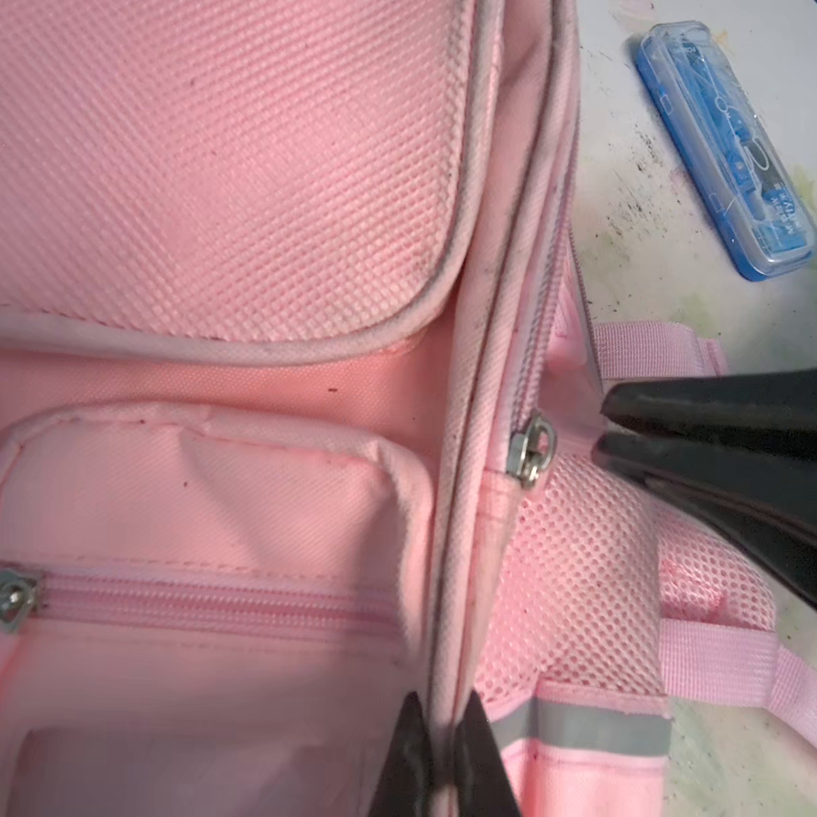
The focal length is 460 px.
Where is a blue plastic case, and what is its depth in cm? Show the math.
Pixel: (726, 151)
Opposite edges: (685, 167), (763, 128)
Size in pixels = √((763 − 685)² + (167 − 128)²) = 87 px
Actual size ≈ 5.1 cm
Depth = focal length × actual size ÷ size in pixels = 460 × 5.1 ÷ 87 = 27.0 cm
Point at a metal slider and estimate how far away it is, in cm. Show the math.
Pixel: (535, 454)
Opposite edges: (512, 477), (549, 423)
Size in pixels = √((549 − 512)² + (477 − 423)²) = 65 px
Actual size ≈ 1.3 cm
Depth = focal length × actual size ÷ size in pixels = 460 × 1.3 ÷ 65 = 9.2 cm
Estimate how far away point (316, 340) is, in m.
0.09
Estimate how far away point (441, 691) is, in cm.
7.9
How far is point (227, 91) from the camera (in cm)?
9.4
